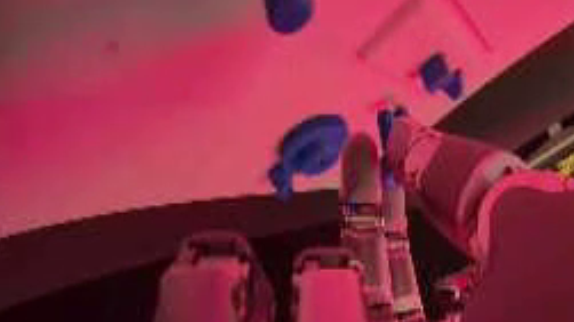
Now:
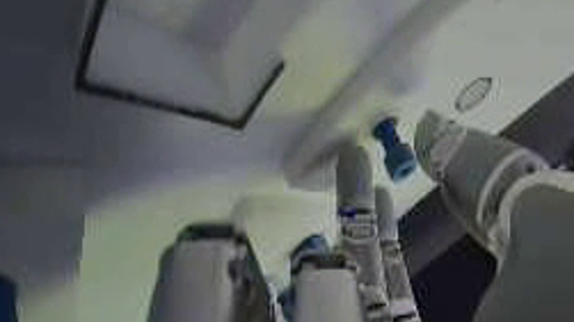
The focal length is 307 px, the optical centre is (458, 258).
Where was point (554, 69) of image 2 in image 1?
out of view
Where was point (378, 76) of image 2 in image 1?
out of view
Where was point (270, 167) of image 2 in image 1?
out of view
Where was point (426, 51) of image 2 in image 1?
out of view
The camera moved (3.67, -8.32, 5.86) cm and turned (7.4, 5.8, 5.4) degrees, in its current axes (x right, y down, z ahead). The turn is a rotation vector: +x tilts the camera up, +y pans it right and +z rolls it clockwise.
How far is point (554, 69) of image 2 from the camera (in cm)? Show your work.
In image 1: out of view, so can't triangulate
Estimated depth: about 20.0 cm
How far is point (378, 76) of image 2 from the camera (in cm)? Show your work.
In image 1: out of view, so can't triangulate
Estimated depth: about 10.0 cm
